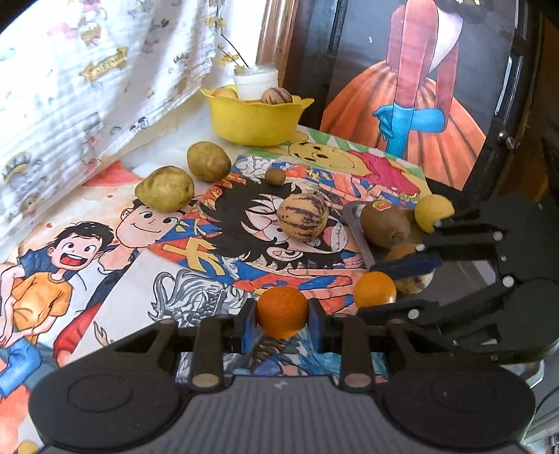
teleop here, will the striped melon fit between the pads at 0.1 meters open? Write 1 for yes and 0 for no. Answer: 1
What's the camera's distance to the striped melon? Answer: approximately 0.246 meters
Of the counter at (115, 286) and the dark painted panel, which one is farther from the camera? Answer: the dark painted panel
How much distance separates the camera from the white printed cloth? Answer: approximately 0.164 meters
